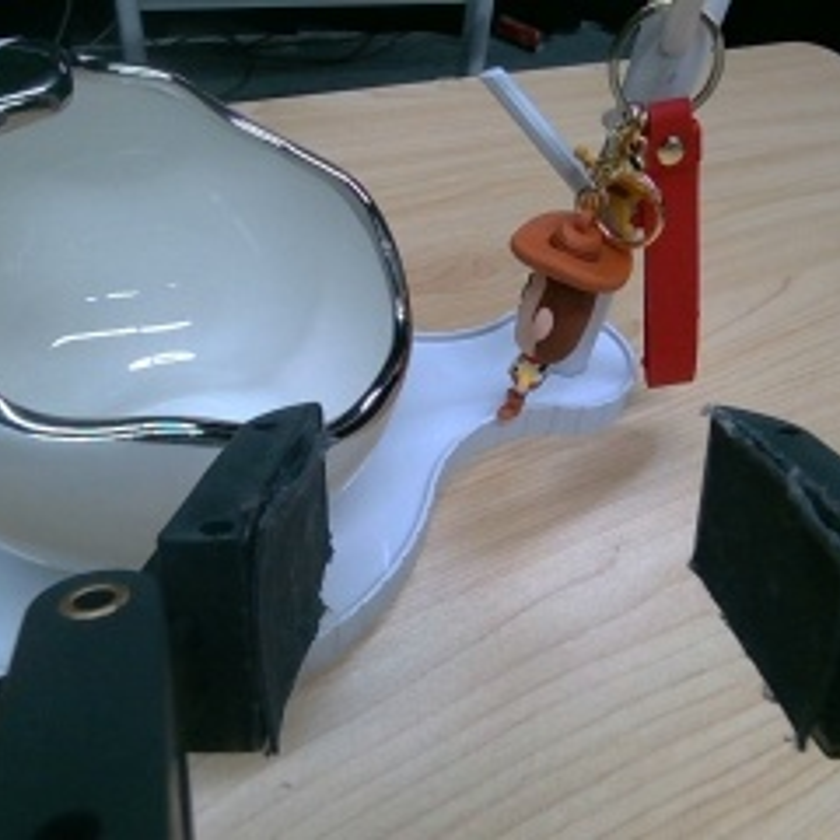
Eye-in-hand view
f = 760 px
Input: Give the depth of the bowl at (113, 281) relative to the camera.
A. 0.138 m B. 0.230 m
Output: B
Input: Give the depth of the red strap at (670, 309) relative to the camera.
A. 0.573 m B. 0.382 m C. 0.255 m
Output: C
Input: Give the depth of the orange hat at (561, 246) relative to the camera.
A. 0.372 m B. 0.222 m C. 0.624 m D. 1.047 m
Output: B
